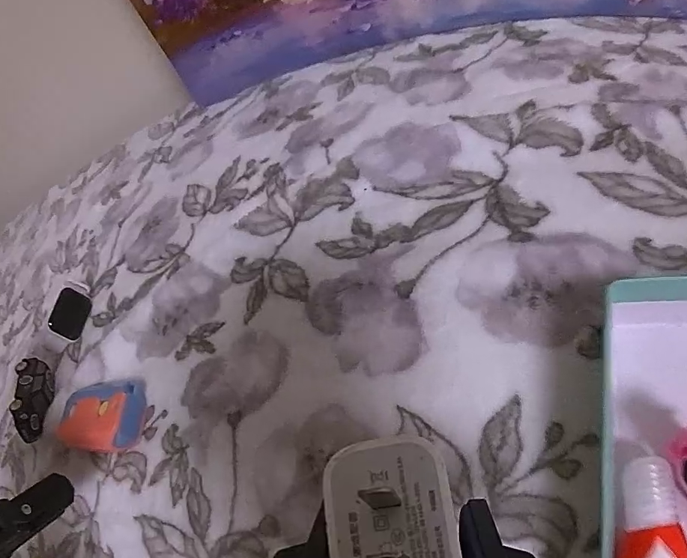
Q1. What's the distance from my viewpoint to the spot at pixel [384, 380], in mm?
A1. 190

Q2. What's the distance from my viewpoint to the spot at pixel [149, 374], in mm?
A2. 259

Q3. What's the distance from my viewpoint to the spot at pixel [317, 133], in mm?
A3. 313

